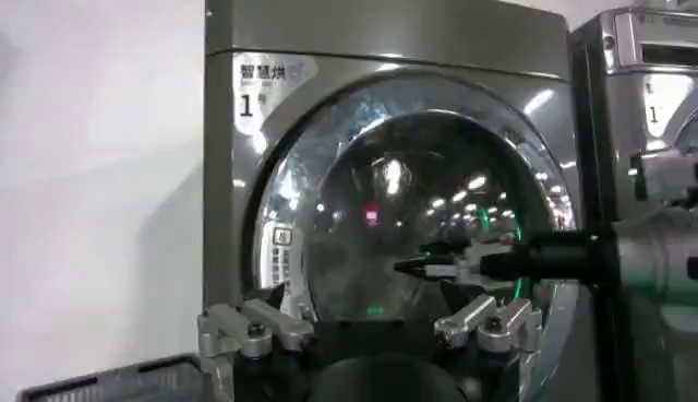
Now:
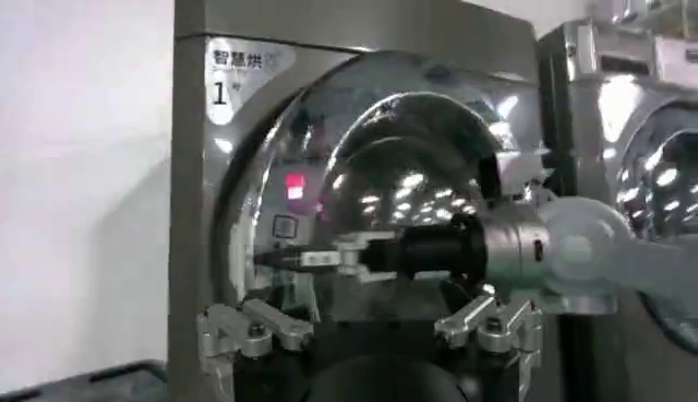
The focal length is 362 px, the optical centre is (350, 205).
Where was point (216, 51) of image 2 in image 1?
[242, 66]
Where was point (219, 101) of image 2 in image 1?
[246, 113]
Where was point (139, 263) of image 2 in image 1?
[180, 263]
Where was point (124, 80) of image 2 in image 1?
[165, 90]
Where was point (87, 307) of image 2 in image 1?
[136, 303]
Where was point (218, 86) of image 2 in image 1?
[245, 99]
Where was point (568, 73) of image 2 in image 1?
[606, 66]
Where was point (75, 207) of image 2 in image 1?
[124, 210]
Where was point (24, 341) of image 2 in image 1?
[83, 333]
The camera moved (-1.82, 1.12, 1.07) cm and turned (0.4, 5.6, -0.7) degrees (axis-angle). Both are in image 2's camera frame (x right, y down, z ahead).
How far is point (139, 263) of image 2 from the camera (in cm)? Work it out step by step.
In image 1: (180, 263)
Lens distortion: small
With the camera's turn undone = (180, 263) rotated by (-0.4, -5.6, 0.7) degrees = (134, 266)
Disparity in x = 134 − 139 = -5 px, too small to triangulate
Depth ≈ 111.6 cm
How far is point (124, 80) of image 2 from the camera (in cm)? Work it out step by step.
In image 1: (165, 90)
Lens distortion: small
With the camera's turn undone = (165, 90) rotated by (-0.4, -5.6, 0.7) degrees = (120, 84)
Disparity in x = 120 − 124 = -4 px, too small to triangulate
Depth ≈ 113.4 cm
